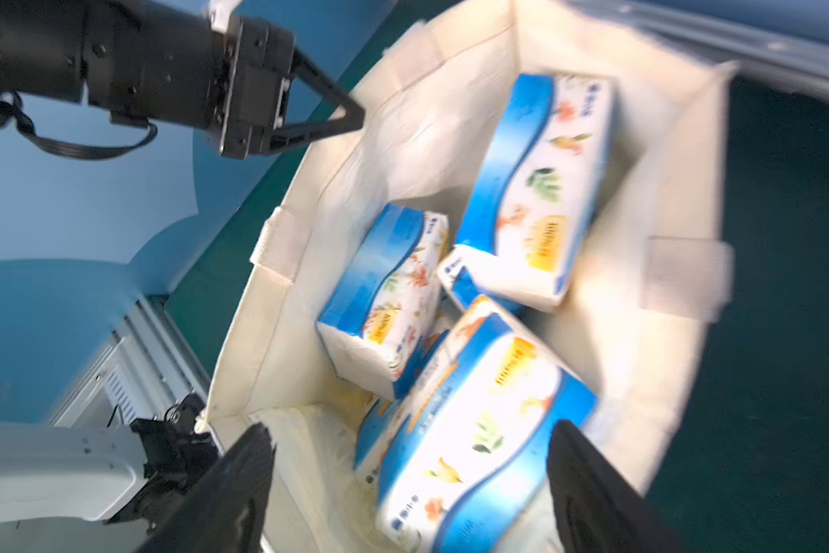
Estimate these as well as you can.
The true length of the white-and-blue tissue pack at (532, 206), not its pixel size, is 6.3 inches.
Seen from the camera, the white-and-blue tissue pack at (532, 206) lies at a depth of 10.1 inches.
The width of the white-and-blue tissue pack at (532, 206) is 3.0 inches.
